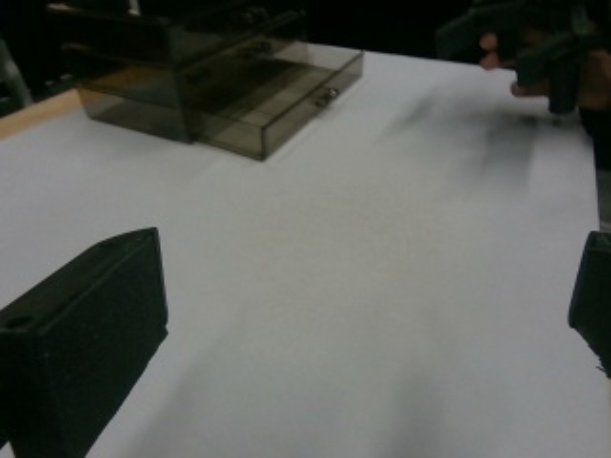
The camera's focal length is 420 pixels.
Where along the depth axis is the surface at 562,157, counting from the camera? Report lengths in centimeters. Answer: About 36 cm.
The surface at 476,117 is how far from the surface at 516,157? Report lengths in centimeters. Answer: About 8 cm.
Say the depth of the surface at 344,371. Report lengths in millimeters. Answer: About 206 mm.
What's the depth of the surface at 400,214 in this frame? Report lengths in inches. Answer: About 12 in.
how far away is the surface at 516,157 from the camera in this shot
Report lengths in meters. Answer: About 0.36 m.
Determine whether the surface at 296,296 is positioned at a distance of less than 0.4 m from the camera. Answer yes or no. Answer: Yes.
